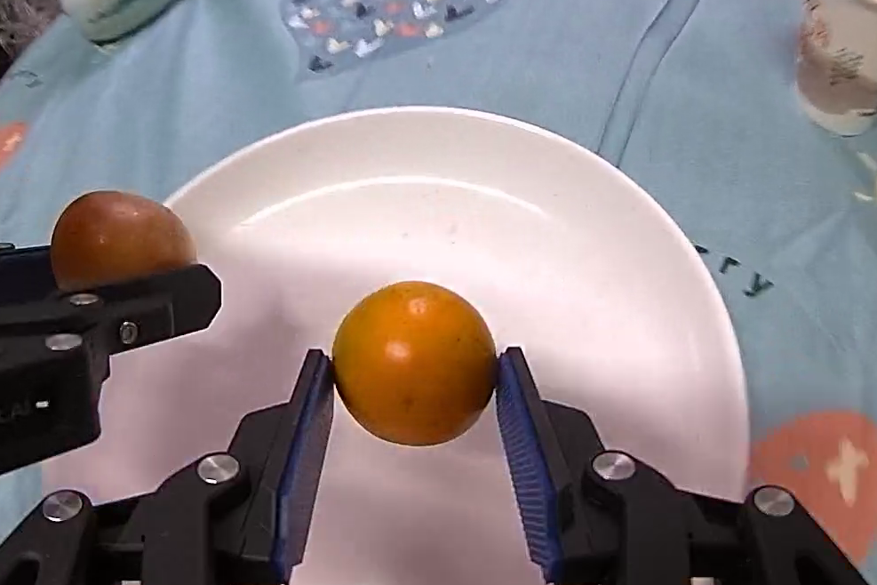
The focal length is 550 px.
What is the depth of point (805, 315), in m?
0.174
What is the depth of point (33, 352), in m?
0.073
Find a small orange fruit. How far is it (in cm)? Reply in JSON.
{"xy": [413, 353], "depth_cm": 11.1}
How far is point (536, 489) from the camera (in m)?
0.078
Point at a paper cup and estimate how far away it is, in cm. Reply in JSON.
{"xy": [842, 64], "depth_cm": 19.1}
